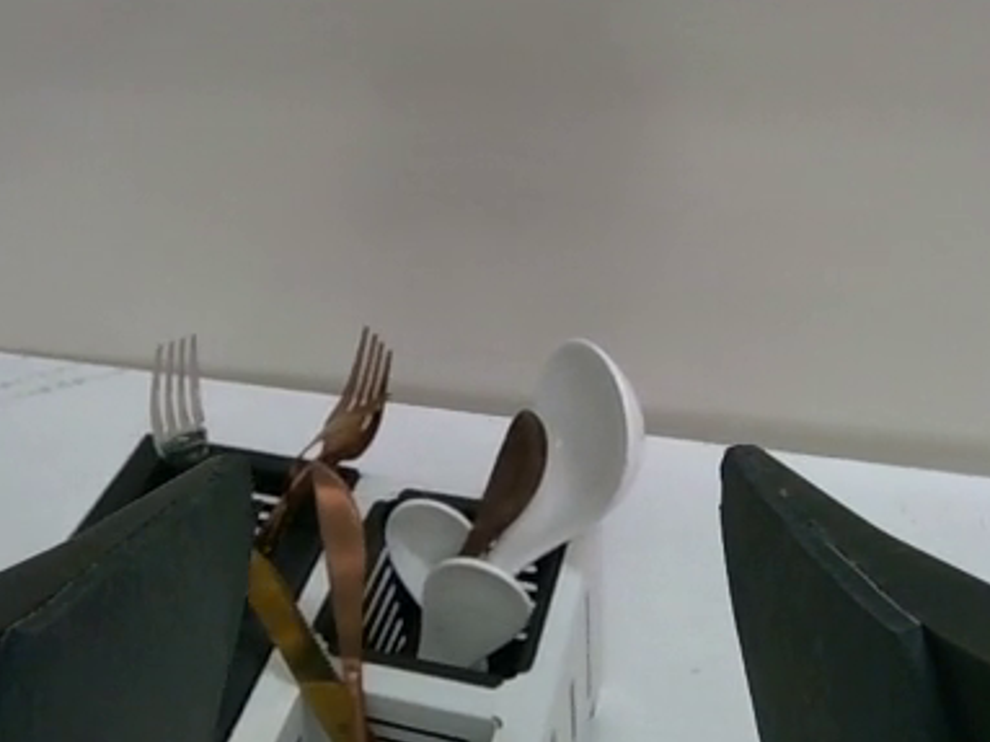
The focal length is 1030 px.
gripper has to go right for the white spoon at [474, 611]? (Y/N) N.
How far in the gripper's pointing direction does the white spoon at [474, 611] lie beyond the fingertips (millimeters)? 94 millimeters.
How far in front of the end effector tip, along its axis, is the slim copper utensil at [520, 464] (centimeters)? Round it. 14 centimeters.
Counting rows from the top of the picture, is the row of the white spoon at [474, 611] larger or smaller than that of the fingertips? Larger.
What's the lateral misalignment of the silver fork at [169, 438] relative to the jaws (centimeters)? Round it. Left: 15 centimeters.
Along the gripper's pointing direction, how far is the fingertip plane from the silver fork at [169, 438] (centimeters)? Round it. 18 centimeters.
